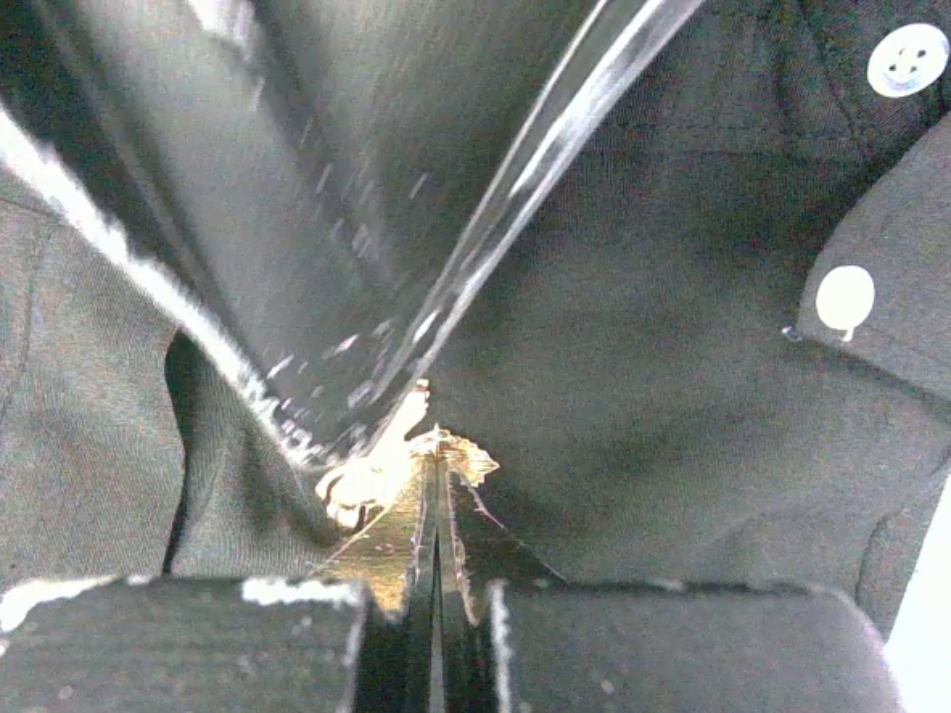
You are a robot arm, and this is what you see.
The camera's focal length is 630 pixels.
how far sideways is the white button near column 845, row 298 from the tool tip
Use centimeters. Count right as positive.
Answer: +7.7
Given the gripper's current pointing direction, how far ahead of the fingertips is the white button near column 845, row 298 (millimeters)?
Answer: 7
